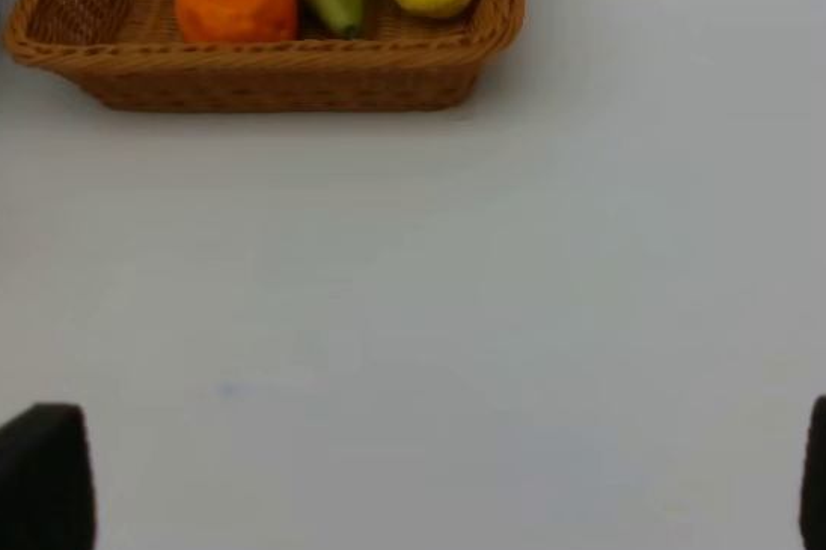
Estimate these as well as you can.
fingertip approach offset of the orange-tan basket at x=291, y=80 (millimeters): 410
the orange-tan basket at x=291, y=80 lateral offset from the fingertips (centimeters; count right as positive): -7.8
